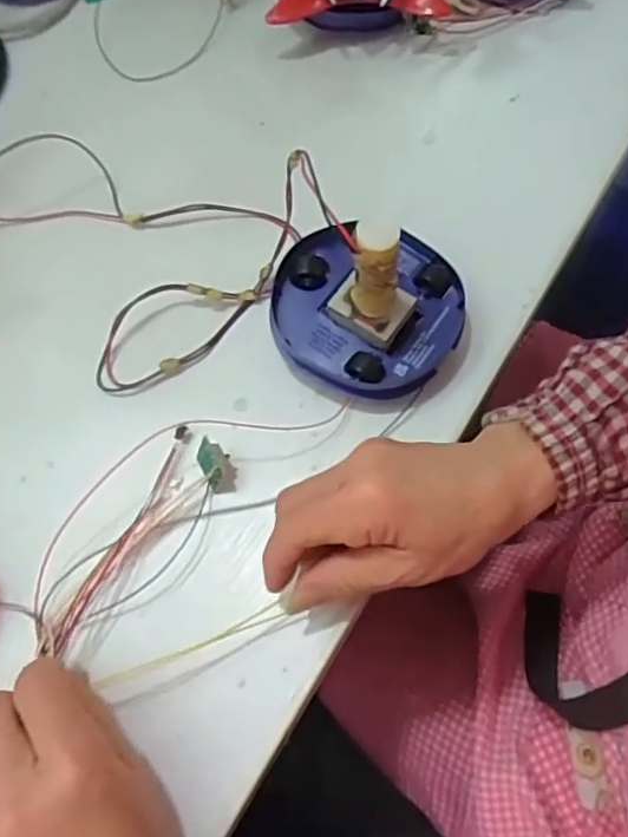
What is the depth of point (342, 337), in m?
0.373
